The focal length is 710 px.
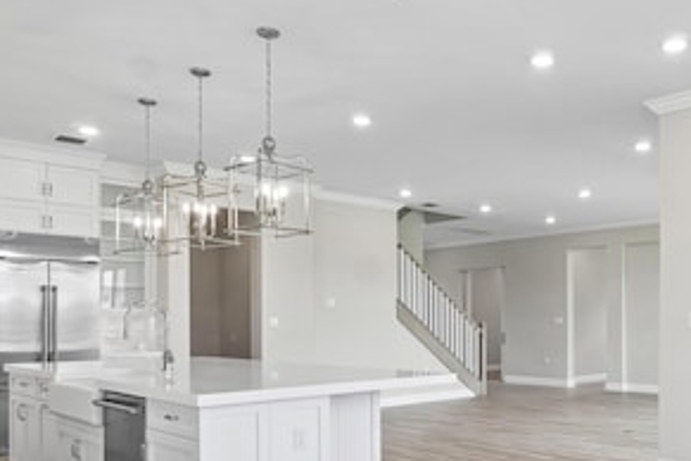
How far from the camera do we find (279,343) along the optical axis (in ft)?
29.2

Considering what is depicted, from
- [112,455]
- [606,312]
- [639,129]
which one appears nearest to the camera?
[112,455]

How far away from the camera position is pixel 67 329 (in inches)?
295

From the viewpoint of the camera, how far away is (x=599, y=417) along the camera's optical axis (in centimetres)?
825

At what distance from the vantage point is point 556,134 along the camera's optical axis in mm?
6365

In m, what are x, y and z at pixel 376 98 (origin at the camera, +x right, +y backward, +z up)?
(0.28, -5.65, 0.98)

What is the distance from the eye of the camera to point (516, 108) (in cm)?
568

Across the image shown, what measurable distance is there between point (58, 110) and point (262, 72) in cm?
207

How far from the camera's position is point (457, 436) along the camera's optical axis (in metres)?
7.19

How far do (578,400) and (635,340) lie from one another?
6.08 feet

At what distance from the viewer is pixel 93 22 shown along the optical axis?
4.58 metres

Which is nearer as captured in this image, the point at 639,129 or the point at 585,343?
the point at 639,129

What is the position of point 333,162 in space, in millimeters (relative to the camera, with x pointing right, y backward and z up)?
(-67, -7945, 695)

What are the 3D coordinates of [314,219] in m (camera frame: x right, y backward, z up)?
(-0.33, -9.66, 0.11)

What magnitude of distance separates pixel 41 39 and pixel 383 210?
5.88 m

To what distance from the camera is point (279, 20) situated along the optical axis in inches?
170

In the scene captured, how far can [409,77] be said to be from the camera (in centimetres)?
513

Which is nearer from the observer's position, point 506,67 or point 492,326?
point 506,67

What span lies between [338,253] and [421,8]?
5.96m

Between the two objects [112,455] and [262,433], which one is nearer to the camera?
[262,433]

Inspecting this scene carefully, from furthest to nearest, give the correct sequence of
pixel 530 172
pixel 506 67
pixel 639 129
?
pixel 530 172 → pixel 639 129 → pixel 506 67

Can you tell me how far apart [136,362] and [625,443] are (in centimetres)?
441

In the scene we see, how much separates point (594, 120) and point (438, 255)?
30.1 ft
